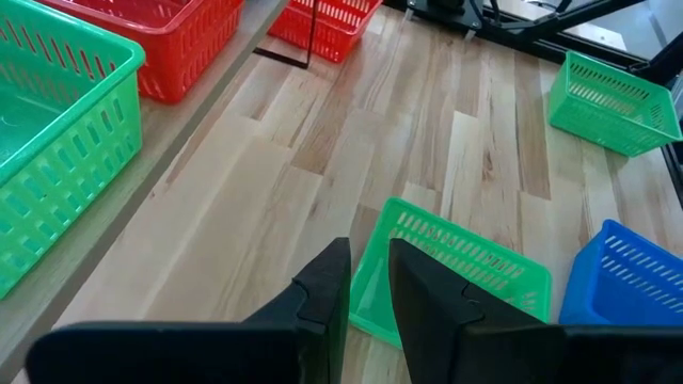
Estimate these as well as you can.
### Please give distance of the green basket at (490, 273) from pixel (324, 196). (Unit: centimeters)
17.8 centimeters

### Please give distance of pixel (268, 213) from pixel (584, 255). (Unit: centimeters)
32.7 centimeters

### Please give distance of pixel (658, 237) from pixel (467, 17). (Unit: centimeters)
41.7 centimeters

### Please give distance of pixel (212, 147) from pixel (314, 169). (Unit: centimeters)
11.0 centimeters

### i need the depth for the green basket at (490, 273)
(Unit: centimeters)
32.4 centimeters

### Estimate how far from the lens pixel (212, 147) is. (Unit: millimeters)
368 millimeters

